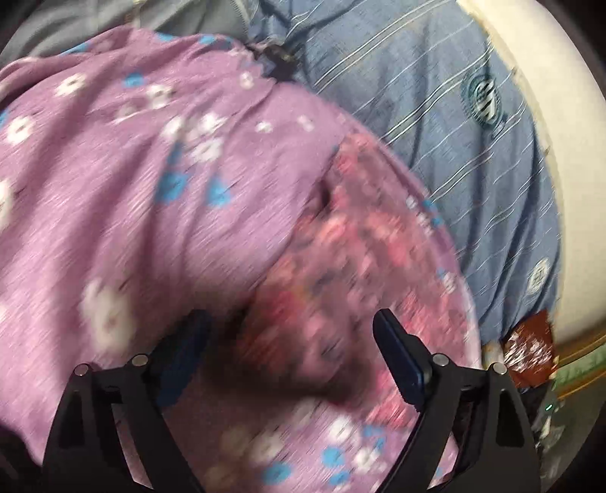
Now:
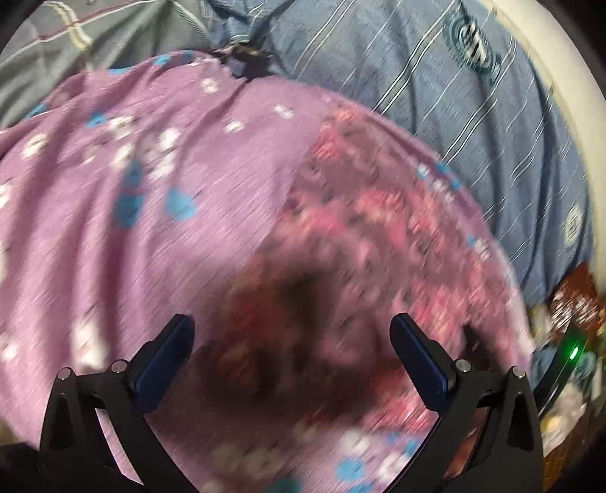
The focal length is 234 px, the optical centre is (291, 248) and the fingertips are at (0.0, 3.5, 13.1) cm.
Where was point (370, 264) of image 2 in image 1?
[369, 276]
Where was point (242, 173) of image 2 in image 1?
[272, 175]
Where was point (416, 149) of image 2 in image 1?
[409, 183]
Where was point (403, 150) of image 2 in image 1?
[399, 183]
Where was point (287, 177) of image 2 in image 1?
[304, 188]
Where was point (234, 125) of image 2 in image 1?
[264, 125]
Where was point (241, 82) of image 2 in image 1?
[272, 84]
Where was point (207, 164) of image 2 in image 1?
[244, 158]
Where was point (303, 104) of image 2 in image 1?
[323, 121]
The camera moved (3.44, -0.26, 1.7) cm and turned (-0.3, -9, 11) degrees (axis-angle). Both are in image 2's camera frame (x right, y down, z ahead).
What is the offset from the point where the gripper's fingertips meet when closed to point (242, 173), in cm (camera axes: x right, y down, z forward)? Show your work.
In image 1: (272, 175)
Lens distortion: small
Corrected for the turn = (272, 175) rotated by (0.3, 9, -11) degrees = (295, 175)
Parallax in x = 295 − 242 = 53 px
Pixels from centre = 295 − 291 = 4 px
Depth = (focal length × move right − pixels from centre × move ahead) ÷ parallax = (234 × 3.44 − 4 × 1.7) ÷ 53 = (804.96 − 6.8) ÷ 53 = 798.16 ÷ 53 = 15.1 cm
Right of the camera ≈ -3.3 cm
Down from the camera ≈ -5.1 cm
Offset = (right, down, depth) − fingertips = (-3.3, -5.1, 15.1) − (0.0, 3.5, 13.1) = (-3.3, -8.6, 2.0) cm
Would closing now pinch that exact spot? no
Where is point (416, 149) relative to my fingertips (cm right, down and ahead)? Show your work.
In image 1: (409, 183)
Lens distortion: too large to triangulate
Depth by eye ≈ 25.8 cm
Right of the camera ≈ 16.6 cm
Down from the camera ≈ -13.1 cm
Offset = (right, down, depth) − fingertips = (16.6, -13.1, 25.8) − (0.0, 3.5, 13.1) = (16.6, -16.6, 12.7) cm
Would closing now pinch that exact spot? no
